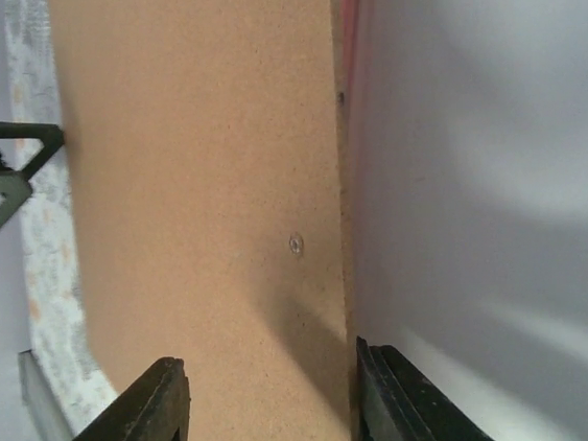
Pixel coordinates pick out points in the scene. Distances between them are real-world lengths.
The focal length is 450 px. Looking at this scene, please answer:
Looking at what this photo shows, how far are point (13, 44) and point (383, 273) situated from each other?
45.8 centimetres

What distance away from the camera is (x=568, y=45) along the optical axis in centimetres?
8.8

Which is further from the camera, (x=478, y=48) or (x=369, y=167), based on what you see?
(x=369, y=167)

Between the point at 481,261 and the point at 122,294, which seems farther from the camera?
the point at 122,294

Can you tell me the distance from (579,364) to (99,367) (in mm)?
327

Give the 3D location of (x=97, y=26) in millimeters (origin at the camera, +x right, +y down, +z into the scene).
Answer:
(-108, -106, 237)

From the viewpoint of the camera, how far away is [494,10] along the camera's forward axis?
0.10 meters

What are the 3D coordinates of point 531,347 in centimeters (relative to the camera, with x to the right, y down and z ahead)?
(5.1, 2.7, 10.1)

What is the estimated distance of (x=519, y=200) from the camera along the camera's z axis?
9.8 centimetres

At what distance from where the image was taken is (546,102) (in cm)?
9.2

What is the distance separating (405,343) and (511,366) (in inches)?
1.08

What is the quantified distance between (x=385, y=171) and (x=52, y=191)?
1.126ft

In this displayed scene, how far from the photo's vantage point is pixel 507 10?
9.5 centimetres

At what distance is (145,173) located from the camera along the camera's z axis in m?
0.20

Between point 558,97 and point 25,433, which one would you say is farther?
point 25,433

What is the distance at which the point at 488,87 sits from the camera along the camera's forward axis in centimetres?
10.0

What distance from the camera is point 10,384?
59.6 centimetres

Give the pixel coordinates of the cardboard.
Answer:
[201, 176]
